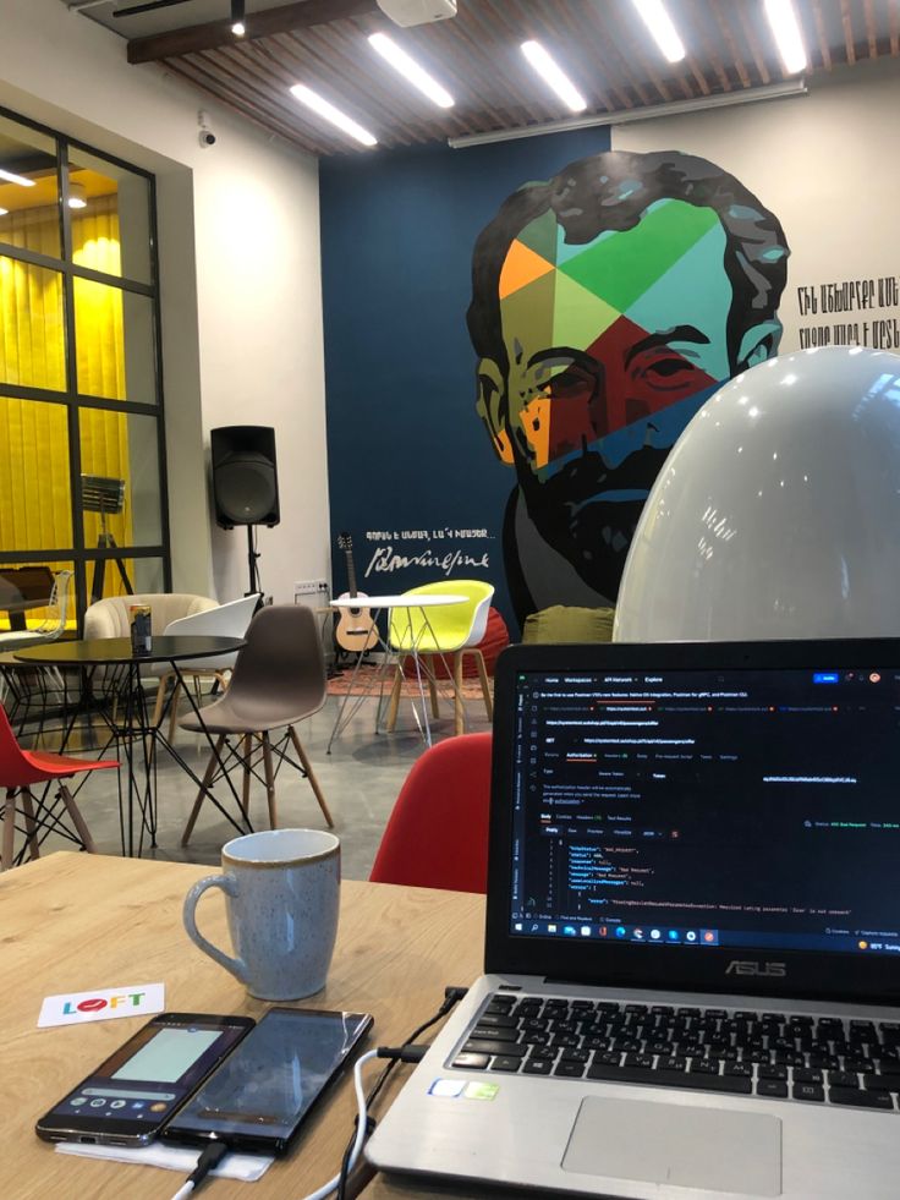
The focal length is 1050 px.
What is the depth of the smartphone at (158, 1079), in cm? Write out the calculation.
Edges: (37, 1135), (253, 1020)
True span parallel to the image plane ≈ 15.7 cm
Apparent span = √((253 − 37)² + (1135 − 1020)²) = 245 px
Depth = focal length × true span / apparent span = 1050 × 15.7 / 245 = 67.3 cm
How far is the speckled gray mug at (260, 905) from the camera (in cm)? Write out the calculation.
Edges: (265, 831), (266, 1002)
True span parallel to the image plane ≈ 12.9 cm
Apparent span = √((266 − 265)² + (1002 − 831)²) = 171 px
Depth = focal length × true span / apparent span = 1050 × 12.9 / 171 = 79.2 cm
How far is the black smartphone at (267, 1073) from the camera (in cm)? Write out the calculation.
Edges: (161, 1140), (371, 1017)
True span parallel to the image plane ≈ 15.4 cm
Apparent span = √((371 − 161)² + (1140 − 1017)²) = 243 px
Depth = focal length × true span / apparent span = 1050 × 15.4 / 243 = 66.5 cm
